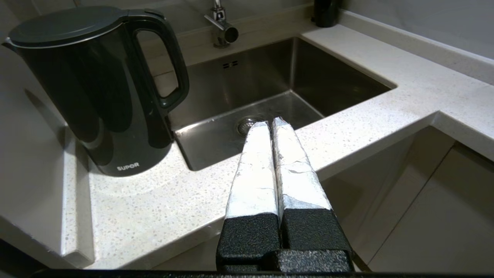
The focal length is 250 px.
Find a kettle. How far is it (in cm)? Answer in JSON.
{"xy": [97, 88], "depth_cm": 31.6}
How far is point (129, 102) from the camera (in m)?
0.353
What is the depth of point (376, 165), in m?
0.556
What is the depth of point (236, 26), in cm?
81.3
